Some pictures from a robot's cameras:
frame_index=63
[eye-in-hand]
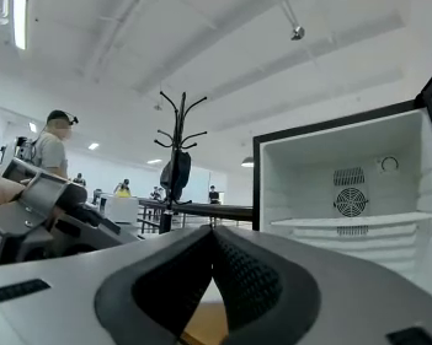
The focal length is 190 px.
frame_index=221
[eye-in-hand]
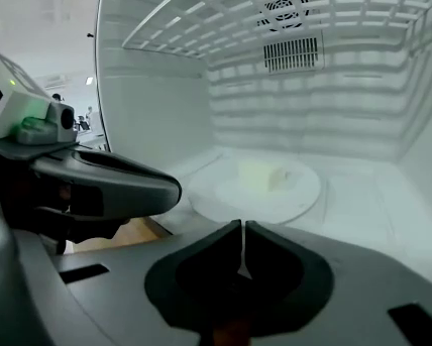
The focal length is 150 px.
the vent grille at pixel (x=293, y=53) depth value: 0.17 m
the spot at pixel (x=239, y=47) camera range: 0.22 m
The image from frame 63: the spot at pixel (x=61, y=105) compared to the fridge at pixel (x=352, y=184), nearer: The fridge at pixel (x=352, y=184)
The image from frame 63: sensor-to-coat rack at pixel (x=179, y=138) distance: 1.40 m
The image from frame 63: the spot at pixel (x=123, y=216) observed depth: 2.26 m
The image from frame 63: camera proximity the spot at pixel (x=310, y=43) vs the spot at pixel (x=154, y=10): The spot at pixel (x=154, y=10)
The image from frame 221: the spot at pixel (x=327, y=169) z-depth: 0.19 m
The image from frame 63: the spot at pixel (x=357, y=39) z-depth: 2.52 m
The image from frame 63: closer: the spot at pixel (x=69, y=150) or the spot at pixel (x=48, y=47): The spot at pixel (x=48, y=47)
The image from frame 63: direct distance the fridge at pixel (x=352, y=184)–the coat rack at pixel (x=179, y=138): 1.17 m
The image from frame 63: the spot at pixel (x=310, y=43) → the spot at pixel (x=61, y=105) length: 6.23 m
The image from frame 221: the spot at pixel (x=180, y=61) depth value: 0.24 m
